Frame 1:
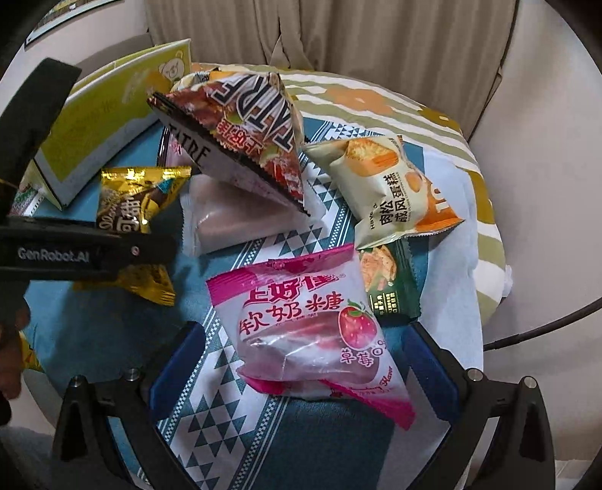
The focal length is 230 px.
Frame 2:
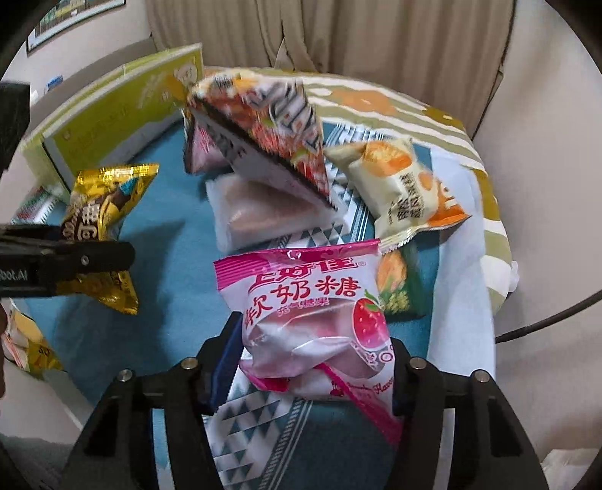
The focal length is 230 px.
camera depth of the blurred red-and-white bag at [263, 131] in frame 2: 0.134 metres
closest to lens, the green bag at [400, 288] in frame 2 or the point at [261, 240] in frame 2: the green bag at [400, 288] in frame 2
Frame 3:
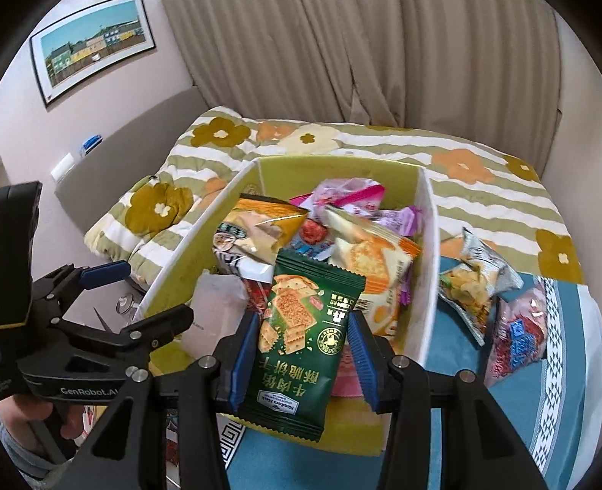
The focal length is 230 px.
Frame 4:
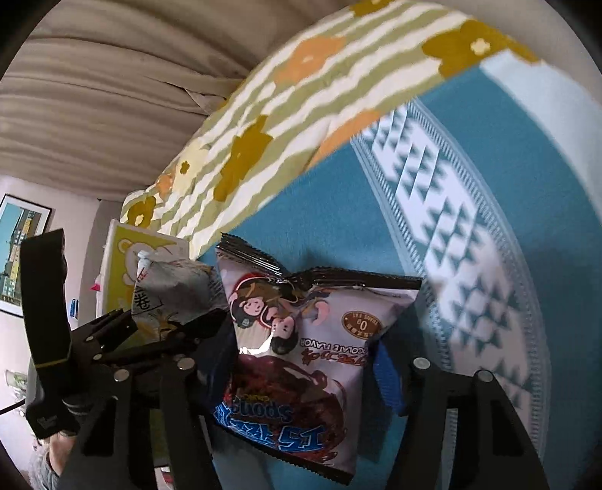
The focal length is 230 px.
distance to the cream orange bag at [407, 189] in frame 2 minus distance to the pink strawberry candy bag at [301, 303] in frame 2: 0.059 metres
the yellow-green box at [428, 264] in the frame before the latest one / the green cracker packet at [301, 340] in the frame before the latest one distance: 0.135 metres
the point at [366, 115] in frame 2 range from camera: 0.725 metres
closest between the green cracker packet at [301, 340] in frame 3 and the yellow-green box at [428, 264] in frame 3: the green cracker packet
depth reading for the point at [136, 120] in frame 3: 0.882 metres
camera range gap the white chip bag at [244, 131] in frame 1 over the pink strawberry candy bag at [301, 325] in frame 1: 0.025 metres
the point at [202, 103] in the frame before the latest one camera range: 1.220 metres
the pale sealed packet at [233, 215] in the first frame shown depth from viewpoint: 0.155 metres
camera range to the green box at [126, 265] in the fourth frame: 0.211 metres
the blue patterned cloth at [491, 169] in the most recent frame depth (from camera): 0.101 metres
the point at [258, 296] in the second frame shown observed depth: 0.113 metres
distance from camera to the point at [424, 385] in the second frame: 0.062 metres
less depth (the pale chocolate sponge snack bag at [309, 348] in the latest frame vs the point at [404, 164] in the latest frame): the pale chocolate sponge snack bag at [309, 348] in the latest frame
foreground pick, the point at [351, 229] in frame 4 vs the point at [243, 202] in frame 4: the point at [351, 229] in frame 4
